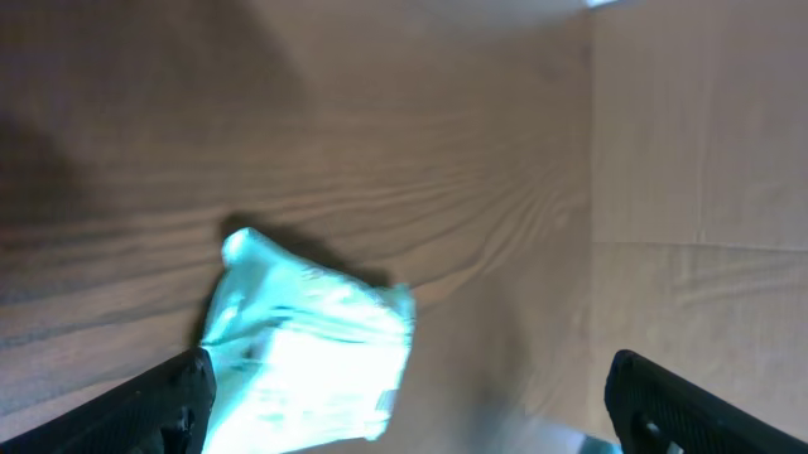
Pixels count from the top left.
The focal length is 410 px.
1. Relative to the TCP, is the light green toilet tissue pack off to the right?
A) No
B) Yes
A
2. What's the distance from my viewpoint to the light green toilet tissue pack?
A) 15.2 centimeters
B) 23.7 centimeters
A
